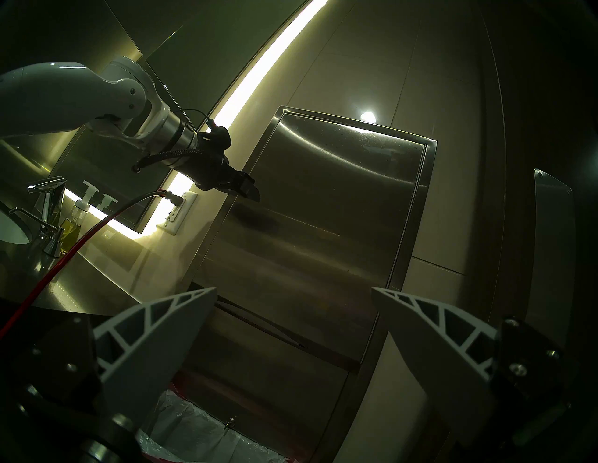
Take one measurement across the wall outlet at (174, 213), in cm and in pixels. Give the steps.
Actual span ≈ 11.9 cm
Edges: (165, 231), (188, 191)
Span in pixels = sqrt((188 - 165)^2 + (231 - 191)^2) = 46 px
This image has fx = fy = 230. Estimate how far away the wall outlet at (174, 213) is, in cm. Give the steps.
Distance from the camera = focal length * actual span / span in pixels = 230 * 11.9 / 46 = 59.5 cm
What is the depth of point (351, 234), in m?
0.47
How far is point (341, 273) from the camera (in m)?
0.45
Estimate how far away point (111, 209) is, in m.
0.58
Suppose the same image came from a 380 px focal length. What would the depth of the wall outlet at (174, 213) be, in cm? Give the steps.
Distance from the camera = focal length * actual span / span in pixels = 380 * 11.9 / 46 = 98.3 cm
